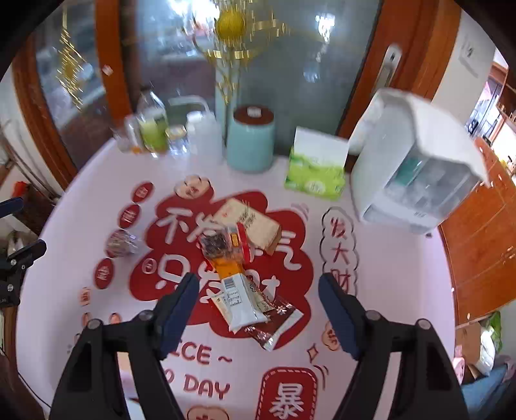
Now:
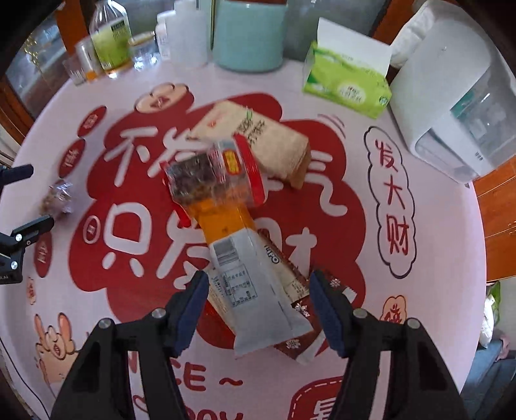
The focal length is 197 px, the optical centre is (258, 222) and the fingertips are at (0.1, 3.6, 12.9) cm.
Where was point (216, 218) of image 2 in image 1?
[225, 267]
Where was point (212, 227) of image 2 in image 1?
[223, 272]
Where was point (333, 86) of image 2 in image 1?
[302, 184]
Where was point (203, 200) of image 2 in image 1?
[219, 258]
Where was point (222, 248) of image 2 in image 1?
[227, 281]
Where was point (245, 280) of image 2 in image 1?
[237, 295]
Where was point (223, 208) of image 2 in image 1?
[229, 263]
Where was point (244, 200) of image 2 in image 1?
[240, 260]
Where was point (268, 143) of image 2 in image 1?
[256, 228]
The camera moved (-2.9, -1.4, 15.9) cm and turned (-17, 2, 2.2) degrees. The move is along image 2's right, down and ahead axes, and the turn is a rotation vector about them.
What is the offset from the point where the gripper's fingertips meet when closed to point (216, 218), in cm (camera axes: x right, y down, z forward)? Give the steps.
Match in image 1: (225, 267)
Lens distortion: small
Corrected for the turn = (225, 267) rotated by (17, -2, -2.2) degrees = (219, 209)
Disparity in y = 209 - 218 = -9 px, too small to triangulate
Depth by eye ≈ 15.0 cm
Right of the camera = (x - centre x) · depth / focal length = (216 - 258) · 15.0 / 197 = -3.2 cm
Down from the camera = (y - centre y) · depth / focal length = (218 - 222) · 15.0 / 197 = -0.3 cm
From the fingertips = (right, down, depth) - fingertips = (-3.2, -0.3, 15.0) - (0.1, 3.6, 12.9) = (-3.3, -3.9, 2.1) cm
Between the fingers? no
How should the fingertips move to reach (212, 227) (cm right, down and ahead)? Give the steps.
Match in image 1: (223, 272)
Lens distortion: too large to triangulate
Depth by eye ≈ 14.8 cm
Right of the camera = (x - centre x) · depth / focal length = (212 - 258) · 14.8 / 197 = -3.5 cm
Down from the camera = (y - centre y) · depth / focal length = (227 - 222) · 14.8 / 197 = 0.4 cm
From the fingertips = (right, down, depth) - fingertips = (-3.5, 0.4, 14.8) - (0.1, 3.6, 12.9) = (-3.6, -3.2, 1.9) cm
Between the fingers? no
